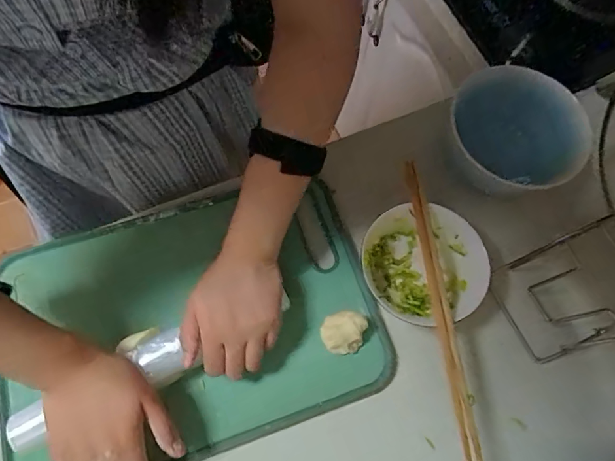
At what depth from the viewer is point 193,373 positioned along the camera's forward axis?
0.41 metres

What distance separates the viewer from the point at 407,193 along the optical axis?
1.435 ft

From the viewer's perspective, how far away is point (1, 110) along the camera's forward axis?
1.213 feet

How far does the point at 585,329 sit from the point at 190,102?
1.595ft

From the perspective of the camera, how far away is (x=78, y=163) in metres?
0.42

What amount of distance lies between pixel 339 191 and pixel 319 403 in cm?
22.2

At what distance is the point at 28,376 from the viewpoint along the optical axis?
315 mm

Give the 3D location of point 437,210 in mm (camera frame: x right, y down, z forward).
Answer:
(139, -21, 455)

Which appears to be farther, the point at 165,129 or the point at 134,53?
the point at 165,129

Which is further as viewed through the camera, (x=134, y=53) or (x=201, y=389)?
(x=201, y=389)

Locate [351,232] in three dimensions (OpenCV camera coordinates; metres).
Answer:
(0.047, 0.002, 0.463)

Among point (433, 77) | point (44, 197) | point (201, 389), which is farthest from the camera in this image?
point (433, 77)

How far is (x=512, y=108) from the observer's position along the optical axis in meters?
0.55

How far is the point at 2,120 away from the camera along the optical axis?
1.239 feet

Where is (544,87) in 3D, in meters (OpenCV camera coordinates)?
(0.276, -0.166, 0.492)

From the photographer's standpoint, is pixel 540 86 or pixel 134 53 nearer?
pixel 134 53

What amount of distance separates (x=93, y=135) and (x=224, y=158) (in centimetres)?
16.5

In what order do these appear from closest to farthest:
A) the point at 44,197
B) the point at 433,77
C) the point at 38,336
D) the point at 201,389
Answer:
the point at 38,336 → the point at 201,389 → the point at 44,197 → the point at 433,77

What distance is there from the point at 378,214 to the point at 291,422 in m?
0.22

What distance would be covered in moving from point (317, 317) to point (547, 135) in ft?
1.14

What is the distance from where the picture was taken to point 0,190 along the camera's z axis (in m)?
1.35

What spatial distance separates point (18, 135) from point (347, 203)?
12.68 inches

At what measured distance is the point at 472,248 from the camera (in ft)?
1.42
